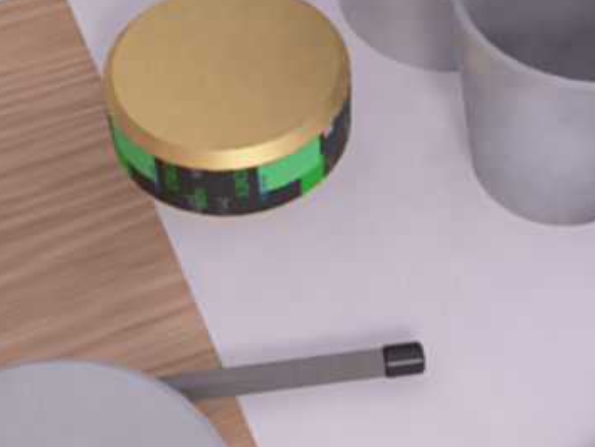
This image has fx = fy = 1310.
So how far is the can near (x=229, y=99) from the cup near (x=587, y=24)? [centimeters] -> 12.6 centimeters
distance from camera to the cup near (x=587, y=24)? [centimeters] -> 44.4 centimeters
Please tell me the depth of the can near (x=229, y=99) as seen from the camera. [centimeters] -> 43.0 centimeters
